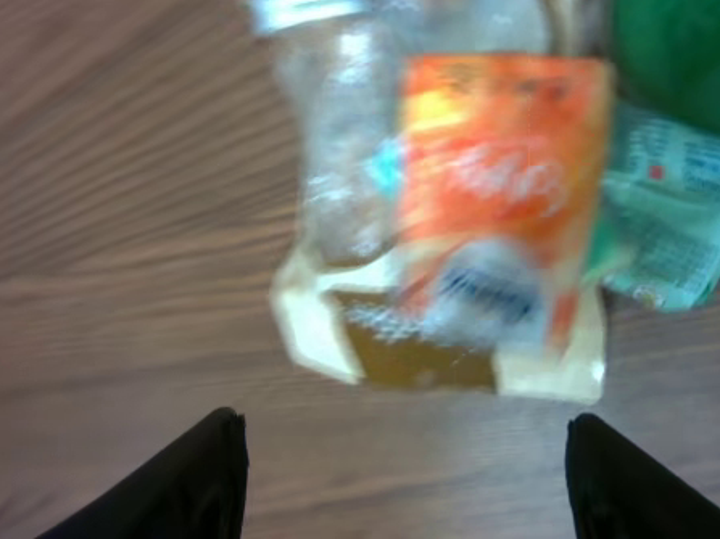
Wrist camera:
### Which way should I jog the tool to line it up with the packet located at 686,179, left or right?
Right

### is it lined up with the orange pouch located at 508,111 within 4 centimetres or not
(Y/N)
N

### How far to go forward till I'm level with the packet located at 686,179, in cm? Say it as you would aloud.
Ten centimetres

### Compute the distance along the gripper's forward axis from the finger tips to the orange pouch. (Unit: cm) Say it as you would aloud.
Six centimetres

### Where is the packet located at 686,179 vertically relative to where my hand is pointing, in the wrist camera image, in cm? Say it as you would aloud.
Up by two centimetres

